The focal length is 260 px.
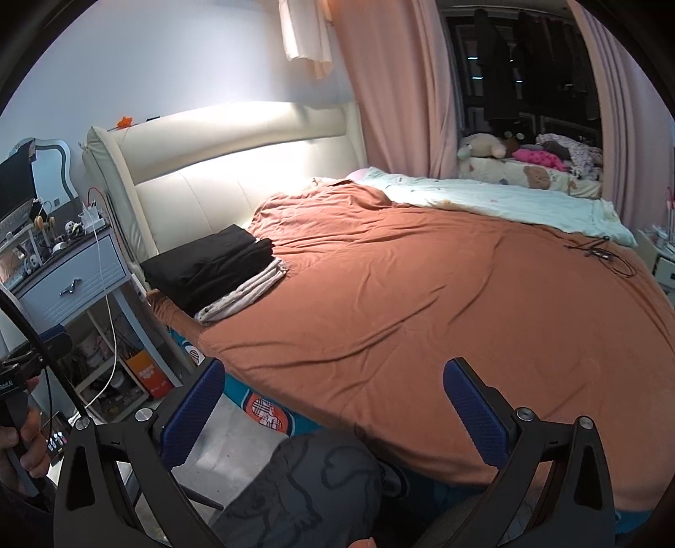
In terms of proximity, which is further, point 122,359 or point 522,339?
point 122,359

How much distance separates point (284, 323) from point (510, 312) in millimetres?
428

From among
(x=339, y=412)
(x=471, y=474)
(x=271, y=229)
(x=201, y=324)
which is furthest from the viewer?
(x=271, y=229)

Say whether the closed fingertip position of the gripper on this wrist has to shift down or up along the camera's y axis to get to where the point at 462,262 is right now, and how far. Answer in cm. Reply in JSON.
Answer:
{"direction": "up", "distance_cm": 7.7}

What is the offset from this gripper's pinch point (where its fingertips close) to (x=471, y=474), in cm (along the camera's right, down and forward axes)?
(15.3, 18.6, 8.1)

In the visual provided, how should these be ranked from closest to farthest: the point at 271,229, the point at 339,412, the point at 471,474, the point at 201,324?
the point at 471,474 → the point at 339,412 → the point at 201,324 → the point at 271,229

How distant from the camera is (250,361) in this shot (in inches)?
16.03

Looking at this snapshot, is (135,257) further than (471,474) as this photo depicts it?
Yes

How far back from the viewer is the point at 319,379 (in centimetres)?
36.3

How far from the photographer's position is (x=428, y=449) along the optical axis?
0.799ft

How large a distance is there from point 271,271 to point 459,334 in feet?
1.440

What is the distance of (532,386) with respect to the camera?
272mm

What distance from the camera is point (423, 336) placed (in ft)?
1.332

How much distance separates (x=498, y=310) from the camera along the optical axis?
16.83 inches

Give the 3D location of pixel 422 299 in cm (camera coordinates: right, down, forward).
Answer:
(16.8, 3.8, 49.3)

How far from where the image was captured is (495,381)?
0.299 meters

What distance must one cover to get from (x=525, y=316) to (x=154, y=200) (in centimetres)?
111.0

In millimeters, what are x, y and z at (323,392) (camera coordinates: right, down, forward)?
(-16, 155, 340)

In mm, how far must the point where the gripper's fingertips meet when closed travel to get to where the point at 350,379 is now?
248

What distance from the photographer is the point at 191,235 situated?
2.885 feet

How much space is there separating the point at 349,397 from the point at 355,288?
27.0 centimetres

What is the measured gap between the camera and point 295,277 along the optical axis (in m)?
0.635

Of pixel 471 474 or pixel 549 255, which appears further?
pixel 549 255

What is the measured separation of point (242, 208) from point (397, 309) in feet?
2.819

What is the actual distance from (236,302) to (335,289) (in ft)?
0.709

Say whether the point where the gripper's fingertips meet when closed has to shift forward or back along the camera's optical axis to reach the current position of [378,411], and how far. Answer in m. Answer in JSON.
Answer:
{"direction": "forward", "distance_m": 0.173}

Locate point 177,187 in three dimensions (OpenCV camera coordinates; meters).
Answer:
(-0.590, -0.343, 0.819)
